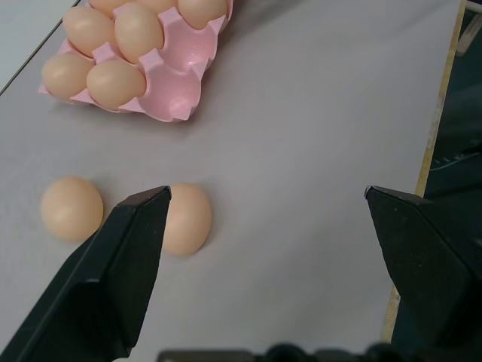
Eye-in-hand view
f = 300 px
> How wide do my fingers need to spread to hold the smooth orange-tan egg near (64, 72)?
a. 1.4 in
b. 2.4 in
a
